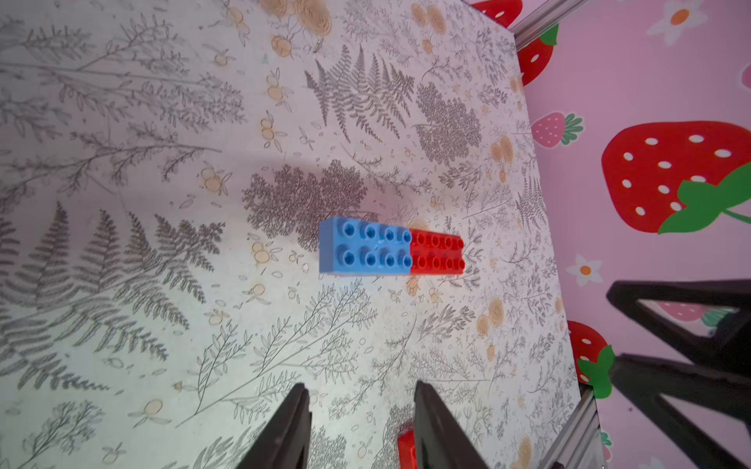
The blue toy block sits 8.5 cm from the gripper's fingertips.
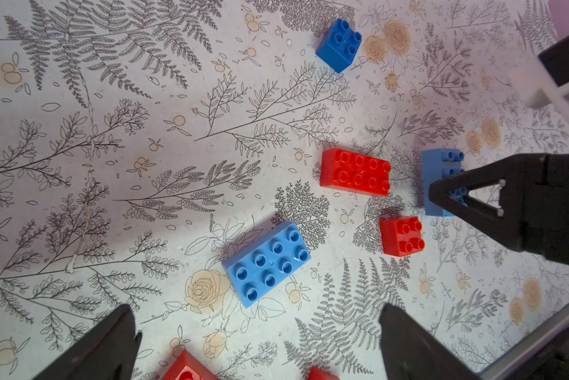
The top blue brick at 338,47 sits 22.8 cm from the gripper's fingertips.
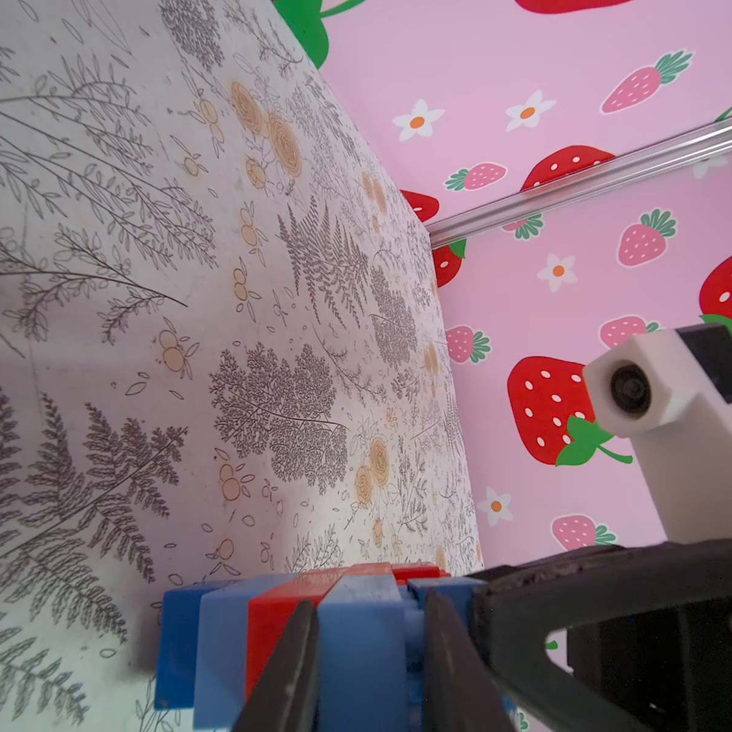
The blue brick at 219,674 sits 5.7 cm from the gripper's fingertips.
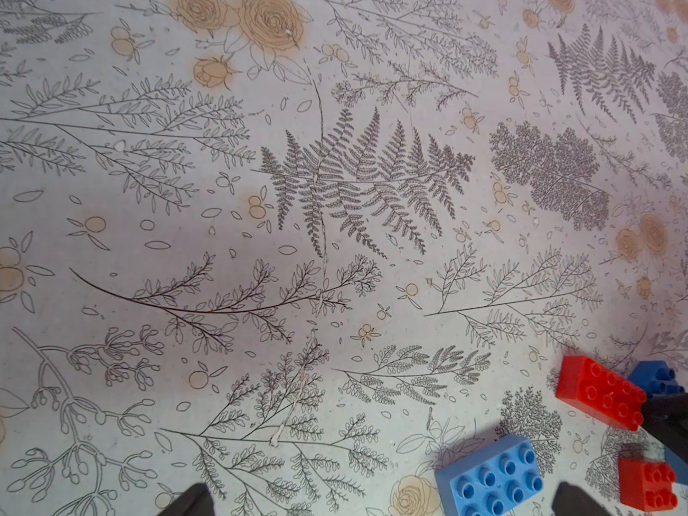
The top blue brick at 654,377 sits 28.8 cm from the gripper's fingertips.
